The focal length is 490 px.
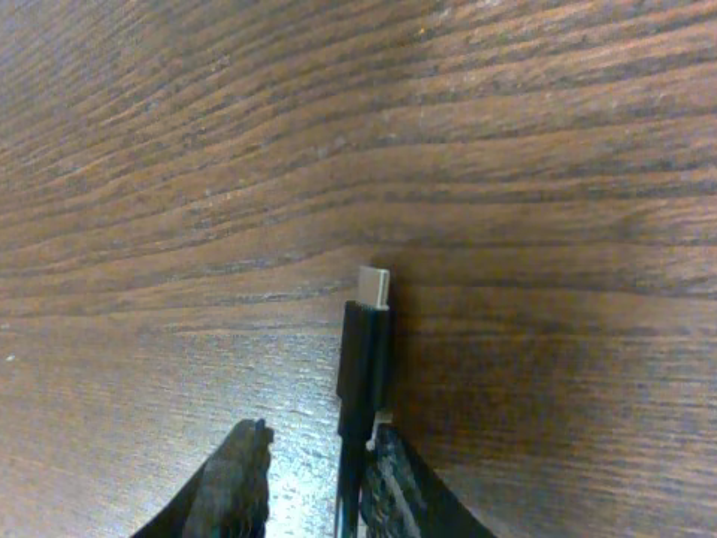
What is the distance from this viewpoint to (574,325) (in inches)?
3.14

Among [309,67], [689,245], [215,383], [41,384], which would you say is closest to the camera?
[689,245]

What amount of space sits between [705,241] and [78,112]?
5.89 inches

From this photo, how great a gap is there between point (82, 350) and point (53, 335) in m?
0.018

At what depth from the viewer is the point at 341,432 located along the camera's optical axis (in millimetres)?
96

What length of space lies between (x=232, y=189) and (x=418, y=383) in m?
0.059

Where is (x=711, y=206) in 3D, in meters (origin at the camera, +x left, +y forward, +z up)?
(-0.048, 0.069, 0.008)

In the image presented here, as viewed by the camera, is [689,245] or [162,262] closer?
[689,245]

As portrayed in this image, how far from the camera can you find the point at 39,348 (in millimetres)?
167

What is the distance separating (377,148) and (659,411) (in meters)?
0.062

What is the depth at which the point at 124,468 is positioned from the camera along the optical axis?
0.497 feet

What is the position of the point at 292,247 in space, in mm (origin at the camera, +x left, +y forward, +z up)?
(15, 104, 5)

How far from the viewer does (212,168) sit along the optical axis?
11.2cm

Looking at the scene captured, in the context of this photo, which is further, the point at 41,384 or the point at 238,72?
the point at 41,384

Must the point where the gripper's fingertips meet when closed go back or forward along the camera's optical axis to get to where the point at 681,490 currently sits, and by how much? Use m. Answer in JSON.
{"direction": "back", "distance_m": 0.018}

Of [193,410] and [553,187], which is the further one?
[193,410]

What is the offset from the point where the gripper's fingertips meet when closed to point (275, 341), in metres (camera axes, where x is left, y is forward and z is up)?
(0.012, 0.016, 0.018)

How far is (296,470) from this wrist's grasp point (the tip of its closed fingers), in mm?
25

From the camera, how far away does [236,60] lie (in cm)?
10.3

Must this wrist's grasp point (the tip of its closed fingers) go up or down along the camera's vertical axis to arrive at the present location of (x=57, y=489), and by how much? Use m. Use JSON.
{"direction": "down", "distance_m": 0.051}

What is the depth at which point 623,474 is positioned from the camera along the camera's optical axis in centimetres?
8.0

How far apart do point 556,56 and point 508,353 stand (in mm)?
48

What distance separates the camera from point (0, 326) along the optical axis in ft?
0.590

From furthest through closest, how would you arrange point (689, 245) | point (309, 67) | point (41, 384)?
point (41, 384)
point (309, 67)
point (689, 245)

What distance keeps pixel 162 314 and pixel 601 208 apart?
4.23 inches

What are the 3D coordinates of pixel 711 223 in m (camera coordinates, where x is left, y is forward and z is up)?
(-0.048, 0.069, 0.006)

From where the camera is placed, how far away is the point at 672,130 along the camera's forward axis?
0.070m
